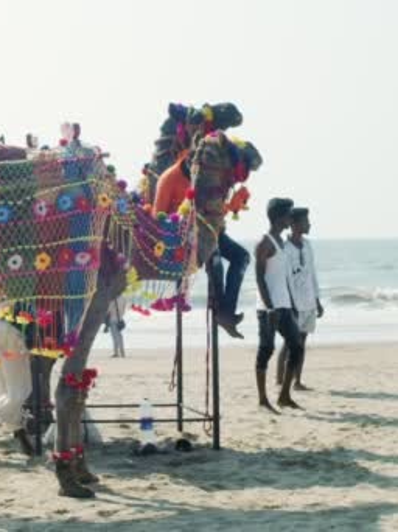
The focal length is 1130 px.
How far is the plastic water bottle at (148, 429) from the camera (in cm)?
820.3
